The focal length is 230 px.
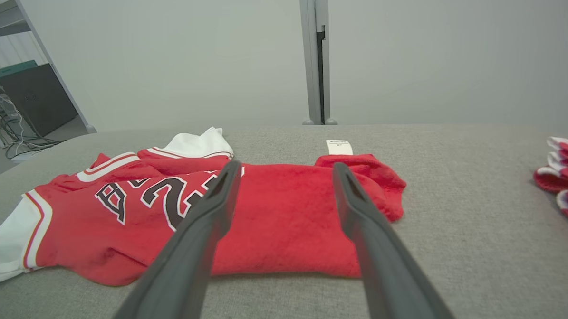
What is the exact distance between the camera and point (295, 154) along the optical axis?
1.110 ft

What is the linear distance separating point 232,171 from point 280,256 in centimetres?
10.9

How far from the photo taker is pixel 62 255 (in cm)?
21.3

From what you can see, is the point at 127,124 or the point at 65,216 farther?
the point at 127,124

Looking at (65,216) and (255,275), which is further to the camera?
(65,216)

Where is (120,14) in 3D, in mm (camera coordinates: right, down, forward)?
(-501, -447, 692)

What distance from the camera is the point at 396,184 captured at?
241 millimetres

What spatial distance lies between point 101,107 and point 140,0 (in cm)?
49.0

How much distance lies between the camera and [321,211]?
0.20m

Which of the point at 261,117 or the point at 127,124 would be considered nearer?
the point at 261,117

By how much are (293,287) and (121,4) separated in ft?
2.95

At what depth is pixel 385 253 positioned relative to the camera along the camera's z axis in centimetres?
6.6

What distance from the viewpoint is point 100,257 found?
0.652ft

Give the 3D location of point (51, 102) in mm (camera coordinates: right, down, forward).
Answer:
(-1739, -424, 1688)

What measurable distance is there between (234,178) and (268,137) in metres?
0.31

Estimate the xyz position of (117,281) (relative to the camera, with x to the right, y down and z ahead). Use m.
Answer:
(-0.144, 0.105, 0.199)

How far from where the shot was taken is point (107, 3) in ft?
2.23

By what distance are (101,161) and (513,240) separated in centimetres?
46.5

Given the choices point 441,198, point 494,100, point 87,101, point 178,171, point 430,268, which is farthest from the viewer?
point 87,101

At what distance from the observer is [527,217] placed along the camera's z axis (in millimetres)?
201

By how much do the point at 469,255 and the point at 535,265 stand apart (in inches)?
1.89

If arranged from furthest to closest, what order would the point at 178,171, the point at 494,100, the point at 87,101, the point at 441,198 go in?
the point at 87,101, the point at 494,100, the point at 178,171, the point at 441,198

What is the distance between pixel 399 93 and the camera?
0.63 meters
